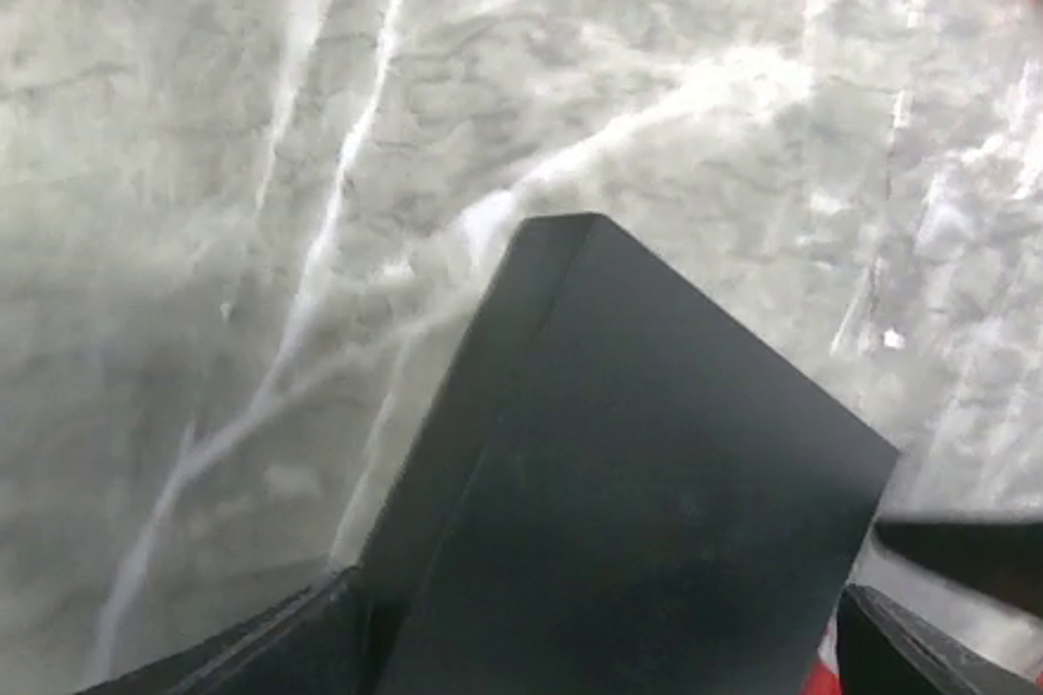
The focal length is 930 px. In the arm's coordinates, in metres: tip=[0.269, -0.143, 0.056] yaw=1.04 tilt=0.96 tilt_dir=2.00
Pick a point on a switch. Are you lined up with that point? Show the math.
Switch: at (593, 627)
Spot straight below the gripper: (556, 585)
Error right in the picture: about 0.008 m
Error up in the picture: about -0.009 m
Picture right, in the arm's axes = (cos(yaw), sin(yaw)) = (cos(1.04), sin(1.04)) = (0.506, 0.862)
Picture up, in the arm's axes = (-sin(yaw), cos(yaw)) = (-0.862, 0.506)
Move = error right * picture right + error up * picture up = 0.008 * (0.506, 0.862) + (-0.009) * (-0.862, 0.506) = (0.012, 0.002) m
Target = tip + move = (0.269, -0.143) + (0.012, 0.002) = (0.281, -0.141) m
Length of the move = sqrt(0.012^2 + 0.002^2) = 0.012 m
Lined up (within 0.02 m)? 0.012 < 0.02, so yes
